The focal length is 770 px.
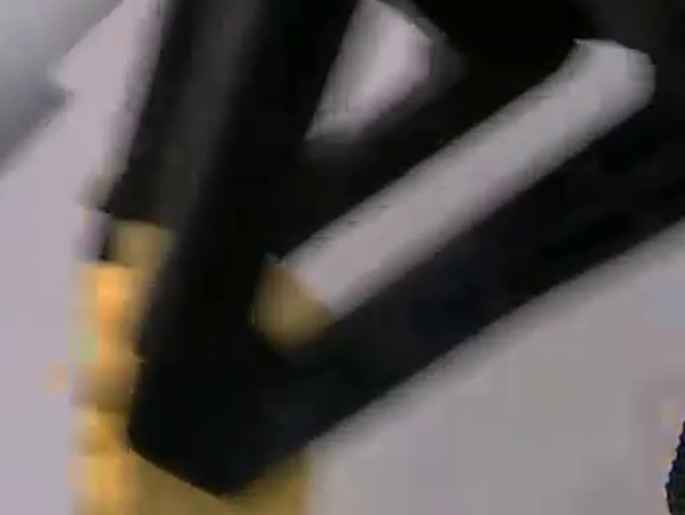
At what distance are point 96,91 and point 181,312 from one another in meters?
0.364

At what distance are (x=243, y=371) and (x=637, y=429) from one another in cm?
22.9

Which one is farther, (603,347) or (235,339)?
(603,347)

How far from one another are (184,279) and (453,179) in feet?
0.884

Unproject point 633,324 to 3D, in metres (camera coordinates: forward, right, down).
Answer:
(0.283, 0.104, 0.023)

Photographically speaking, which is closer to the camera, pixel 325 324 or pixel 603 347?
pixel 325 324

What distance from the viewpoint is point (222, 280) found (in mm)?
66

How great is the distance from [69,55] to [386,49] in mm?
184

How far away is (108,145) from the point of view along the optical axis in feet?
1.239

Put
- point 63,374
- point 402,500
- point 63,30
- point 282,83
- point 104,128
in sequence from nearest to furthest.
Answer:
point 282,83 < point 402,500 < point 63,374 < point 104,128 < point 63,30

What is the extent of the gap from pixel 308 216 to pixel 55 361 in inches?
9.86

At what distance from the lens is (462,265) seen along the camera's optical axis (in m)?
0.072

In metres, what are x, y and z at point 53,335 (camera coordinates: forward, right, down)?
(0.333, -0.127, 0.034)

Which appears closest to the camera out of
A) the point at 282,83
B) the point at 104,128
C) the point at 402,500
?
the point at 282,83

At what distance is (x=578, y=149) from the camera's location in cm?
7.2

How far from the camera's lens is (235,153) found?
2.43 inches

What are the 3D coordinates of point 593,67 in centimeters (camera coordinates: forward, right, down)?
(33.7, 11.1, -8.4)

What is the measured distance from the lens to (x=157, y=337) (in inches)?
2.66

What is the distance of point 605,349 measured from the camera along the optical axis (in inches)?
11.08

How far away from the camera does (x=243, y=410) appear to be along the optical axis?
0.236ft

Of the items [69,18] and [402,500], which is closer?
[402,500]

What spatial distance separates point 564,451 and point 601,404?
0.021 m

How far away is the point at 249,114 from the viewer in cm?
6.0
